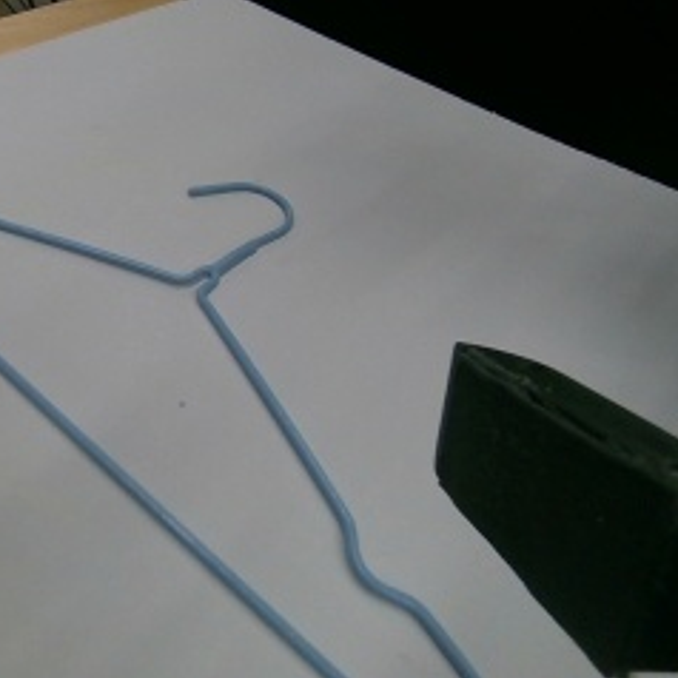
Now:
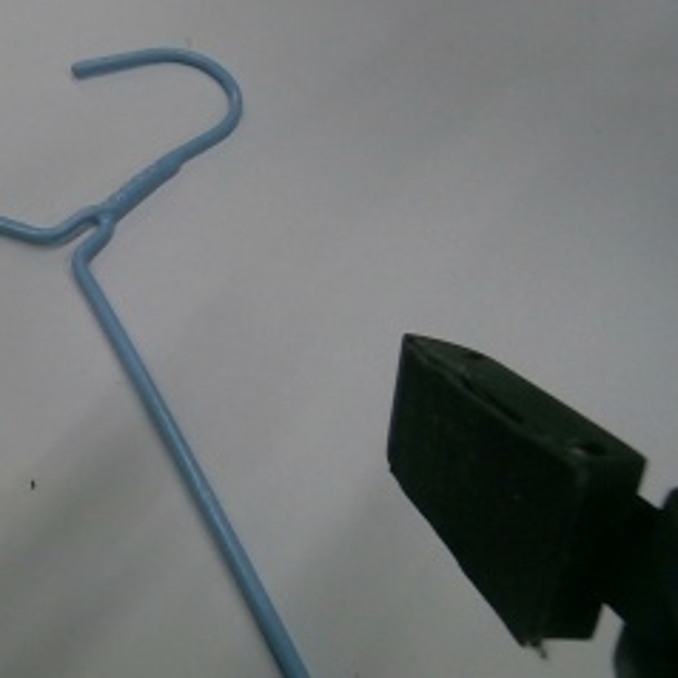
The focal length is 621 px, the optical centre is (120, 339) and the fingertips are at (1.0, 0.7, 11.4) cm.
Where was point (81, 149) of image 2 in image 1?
[197, 235]
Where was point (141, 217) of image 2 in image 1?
[236, 276]
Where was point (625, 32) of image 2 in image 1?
[538, 192]
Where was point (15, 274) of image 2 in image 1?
[162, 301]
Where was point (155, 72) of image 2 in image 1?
[238, 196]
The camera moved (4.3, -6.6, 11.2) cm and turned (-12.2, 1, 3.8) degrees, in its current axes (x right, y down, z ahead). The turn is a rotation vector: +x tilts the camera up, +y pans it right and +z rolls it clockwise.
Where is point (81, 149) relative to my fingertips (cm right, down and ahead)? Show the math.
In image 1: (197, 235)
Lens distortion: small
Corrected for the turn = (197, 235) rotated by (12.2, -1, -3.8) degrees = (178, 87)
Parallax in x = 178 - 81 = 97 px
Pixels from centre = 178 - 120 = 58 px
Depth = (focal length × move right - pixels from centre × move ahead) / parallax = (621 × 4.3 - 58 × 11.2) / 97 = (2670.3 - 649.6) / 97 = 2020.7 / 97 = 20.8 cm
Right of the camera = (x - centre x) × depth / focal length = (81 - 120) × 20.8 / 621 = -1.3 cm
Down from the camera = (y - centre y) × depth / focal length = (149 - 339) × 20.8 / 621 = -6.4 cm
From the fingertips = (right, down, depth) - fingertips = (-1.3, -6.4, 20.8) - (1.0, 0.7, 11.4) = (-2.3, -7.1, 9.4) cm
Between the fingers? no
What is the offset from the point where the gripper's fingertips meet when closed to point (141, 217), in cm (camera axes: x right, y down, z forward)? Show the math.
In image 1: (236, 276)
Lens distortion: small
Corrected for the turn = (236, 276) rotated by (12.2, -1, -3.8) degrees = (221, 130)
Parallax in y = 130 - 217 = -87 px
Pixels from centre = 130 - 339 = -209 px
Depth = (focal length × move down - pixels from centre × move ahead) / parallax = (621 × (-6.6) - (-209) × 11.2) / (-87) = (-4098.6 - (-2340.8)) / (-87) = -1757.8 / (-87) = 20.2 cm
Right of the camera = (x - centre x) × depth / focal length = (141 - 120) × 20.2 / 621 = 0.7 cm
Down from the camera = (y - centre y) × depth / focal length = (217 - 339) × 20.2 / 621 = -4.0 cm
From the fingertips = (right, down, depth) - fingertips = (0.7, -4.0, 20.2) - (1.0, 0.7, 11.4) = (-0.3, -4.7, 8.8) cm
Between the fingers? no
